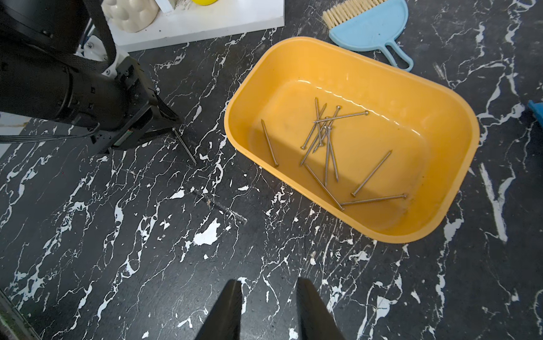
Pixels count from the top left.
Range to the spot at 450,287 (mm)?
It's 224 mm away.
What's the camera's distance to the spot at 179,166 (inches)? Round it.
I'd estimate 13 in.
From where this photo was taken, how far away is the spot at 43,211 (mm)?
Around 351 mm.
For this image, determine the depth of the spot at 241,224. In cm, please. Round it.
It's 28 cm away.
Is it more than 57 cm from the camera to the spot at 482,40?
nope
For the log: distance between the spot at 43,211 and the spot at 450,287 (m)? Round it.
Best guess: 0.58 m.
